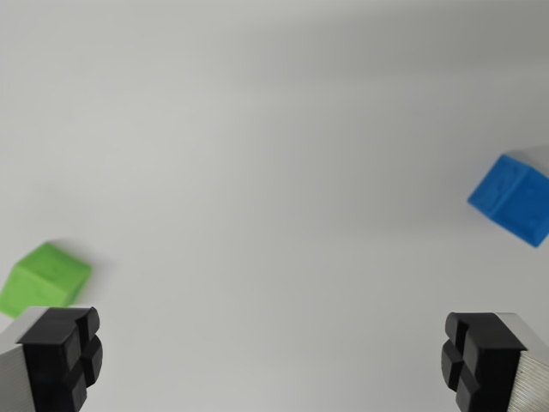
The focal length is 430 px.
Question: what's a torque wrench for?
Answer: It tightens a bolt or nut to a set torque.

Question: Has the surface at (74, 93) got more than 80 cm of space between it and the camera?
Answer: nope

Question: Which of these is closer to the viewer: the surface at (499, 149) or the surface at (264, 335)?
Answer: the surface at (499, 149)

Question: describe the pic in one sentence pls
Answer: A green block on the left and a blue block on the right rest on a plain pale surface, with two black gripper fingers showing at the bottom corners.

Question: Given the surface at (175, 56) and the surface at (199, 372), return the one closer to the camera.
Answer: the surface at (175, 56)

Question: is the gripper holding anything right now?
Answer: No, there's nothing between the gripper's fingers.

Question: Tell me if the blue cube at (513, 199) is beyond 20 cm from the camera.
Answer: yep

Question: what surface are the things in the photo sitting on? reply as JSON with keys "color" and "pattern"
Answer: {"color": "light grey-white", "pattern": "plain"}

